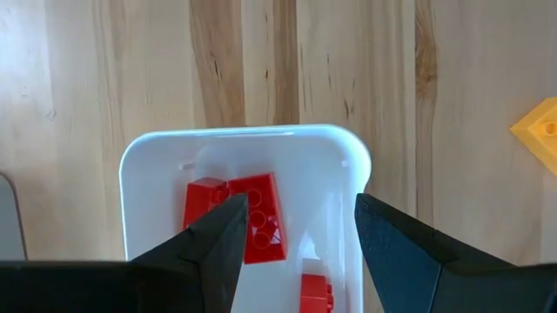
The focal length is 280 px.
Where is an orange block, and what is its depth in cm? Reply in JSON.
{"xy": [534, 129], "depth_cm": 19.1}
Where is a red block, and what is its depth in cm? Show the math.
Position in the image: (265, 242)
Endpoints: (250, 177), (268, 261)
Size in the image = √((268 - 250)² + (261 - 177)²) = 86 px
Actual size ≈ 6.4 cm
Distance from the camera = focal length × actual size / size in the image = 280 × 6.4 / 86 = 20.8 cm
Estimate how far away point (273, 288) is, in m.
0.237
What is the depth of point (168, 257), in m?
0.059
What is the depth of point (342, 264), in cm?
22.9
